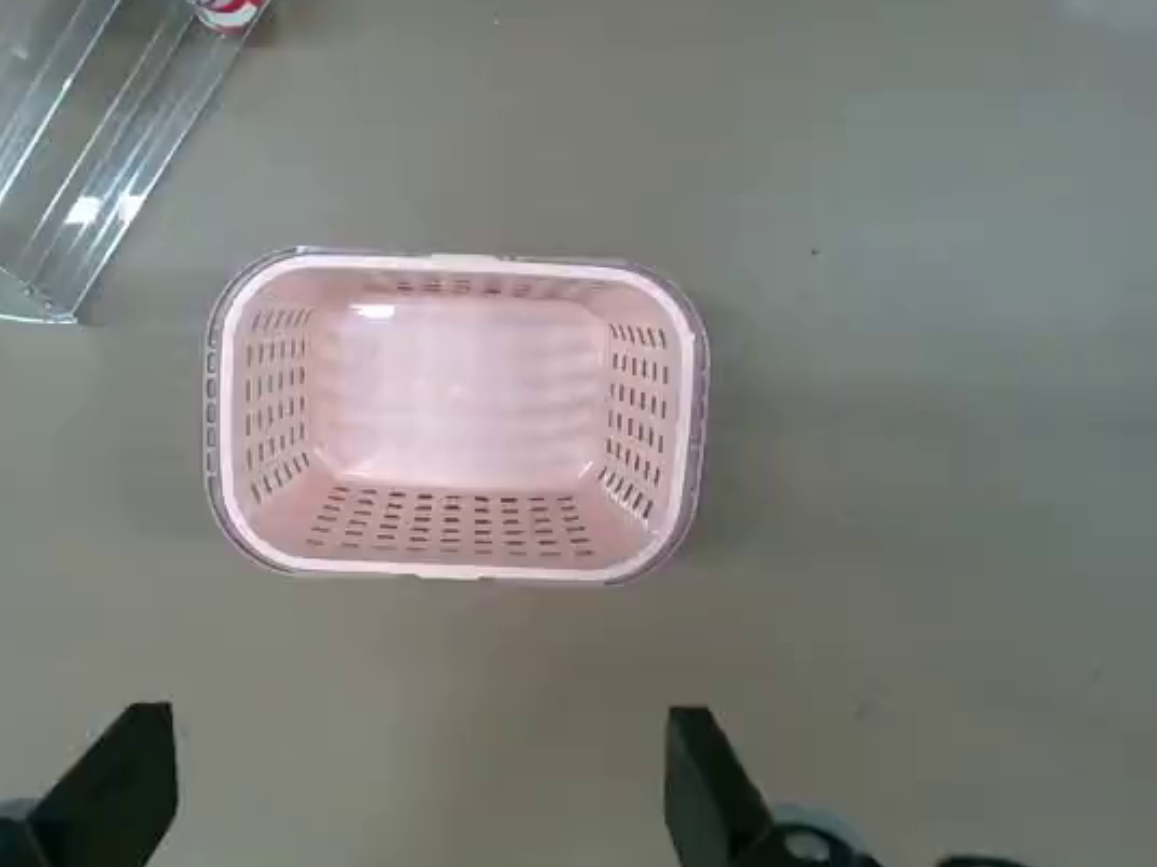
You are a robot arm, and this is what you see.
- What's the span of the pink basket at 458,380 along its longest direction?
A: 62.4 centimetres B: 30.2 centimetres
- B
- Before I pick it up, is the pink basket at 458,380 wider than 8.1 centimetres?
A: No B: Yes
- B
